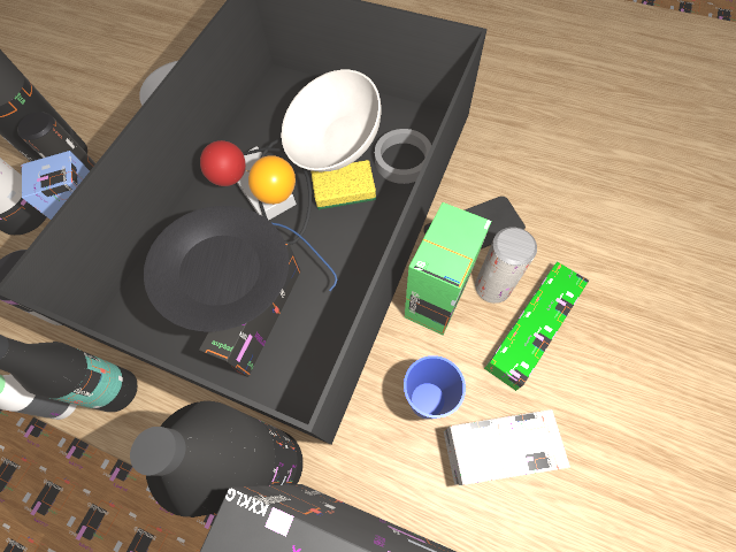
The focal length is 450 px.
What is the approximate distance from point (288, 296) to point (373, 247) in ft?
0.49

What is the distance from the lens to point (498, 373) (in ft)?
1.93

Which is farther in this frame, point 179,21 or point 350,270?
point 179,21

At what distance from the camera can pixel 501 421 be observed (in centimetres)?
51.8

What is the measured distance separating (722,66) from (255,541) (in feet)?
3.49

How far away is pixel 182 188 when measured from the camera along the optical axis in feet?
2.44

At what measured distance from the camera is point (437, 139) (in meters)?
0.57

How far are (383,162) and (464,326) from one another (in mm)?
297

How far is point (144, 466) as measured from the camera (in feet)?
0.95

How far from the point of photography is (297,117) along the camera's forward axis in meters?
0.72

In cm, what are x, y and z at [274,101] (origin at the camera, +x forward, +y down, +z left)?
(83.5, -32.5, 17.5)

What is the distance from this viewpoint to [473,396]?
60.0 centimetres

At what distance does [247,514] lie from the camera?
0.30 meters

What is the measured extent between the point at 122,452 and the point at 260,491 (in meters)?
0.35

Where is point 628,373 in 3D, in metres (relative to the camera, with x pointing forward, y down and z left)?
(0.603, 0.131, -0.352)

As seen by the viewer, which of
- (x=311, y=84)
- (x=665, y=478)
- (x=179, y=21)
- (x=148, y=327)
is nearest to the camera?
(x=665, y=478)

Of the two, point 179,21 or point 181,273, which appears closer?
point 181,273
